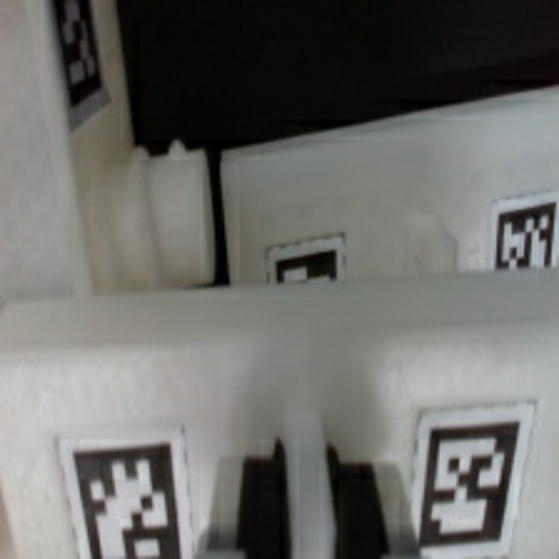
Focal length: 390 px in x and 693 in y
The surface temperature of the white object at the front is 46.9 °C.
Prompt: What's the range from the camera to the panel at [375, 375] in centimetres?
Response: 7.2

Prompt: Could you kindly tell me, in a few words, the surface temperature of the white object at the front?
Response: It is 46.9 °C.

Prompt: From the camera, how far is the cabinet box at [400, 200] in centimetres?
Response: 12.7

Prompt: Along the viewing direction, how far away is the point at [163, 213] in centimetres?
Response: 9.6

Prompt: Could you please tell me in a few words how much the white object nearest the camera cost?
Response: Can't tell from the photo.

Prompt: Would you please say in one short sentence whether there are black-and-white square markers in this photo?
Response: Yes, several black-and-white square markers are visible.

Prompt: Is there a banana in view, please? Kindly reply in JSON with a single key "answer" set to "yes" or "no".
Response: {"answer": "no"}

